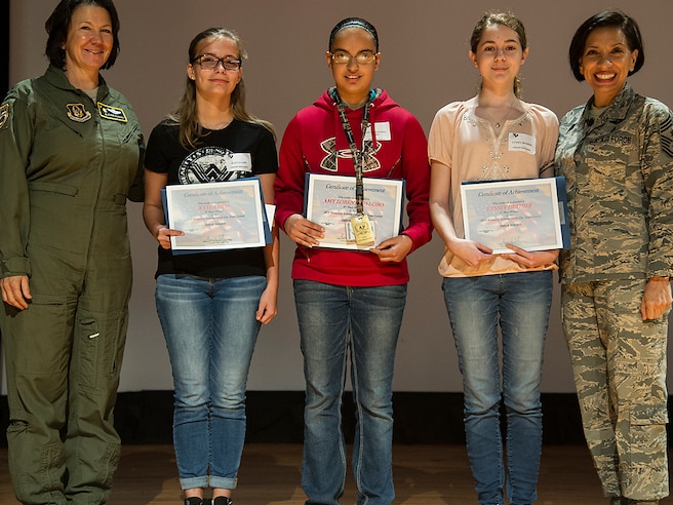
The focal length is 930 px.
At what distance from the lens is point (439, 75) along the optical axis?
557 cm

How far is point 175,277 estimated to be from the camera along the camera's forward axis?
318 centimetres

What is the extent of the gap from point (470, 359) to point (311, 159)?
87 centimetres

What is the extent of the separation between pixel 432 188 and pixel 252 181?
0.62 m

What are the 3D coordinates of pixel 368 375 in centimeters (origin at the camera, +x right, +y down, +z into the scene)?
(11, 42, 316)

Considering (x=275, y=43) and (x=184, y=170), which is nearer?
(x=184, y=170)

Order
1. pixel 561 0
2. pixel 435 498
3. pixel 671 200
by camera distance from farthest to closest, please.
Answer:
pixel 561 0, pixel 435 498, pixel 671 200

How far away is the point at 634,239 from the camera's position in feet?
9.94

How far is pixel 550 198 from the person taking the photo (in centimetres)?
306

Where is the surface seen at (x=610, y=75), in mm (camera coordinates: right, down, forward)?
(924, -595, 3122)

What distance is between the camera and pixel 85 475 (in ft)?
10.6

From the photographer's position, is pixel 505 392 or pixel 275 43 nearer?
pixel 505 392

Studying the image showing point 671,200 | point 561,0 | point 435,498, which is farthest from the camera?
point 561,0

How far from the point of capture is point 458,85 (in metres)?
5.56

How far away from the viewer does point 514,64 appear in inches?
123

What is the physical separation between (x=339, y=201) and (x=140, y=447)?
293 centimetres

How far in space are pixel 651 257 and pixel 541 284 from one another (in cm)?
36

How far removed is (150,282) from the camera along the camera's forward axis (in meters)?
5.61

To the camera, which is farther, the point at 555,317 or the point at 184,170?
the point at 555,317

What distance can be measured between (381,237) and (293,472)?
1.95 metres

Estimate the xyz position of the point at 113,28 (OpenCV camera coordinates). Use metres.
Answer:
(-0.79, -0.80, 3.32)

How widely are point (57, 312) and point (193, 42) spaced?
105cm

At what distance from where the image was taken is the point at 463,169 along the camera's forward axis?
316 centimetres
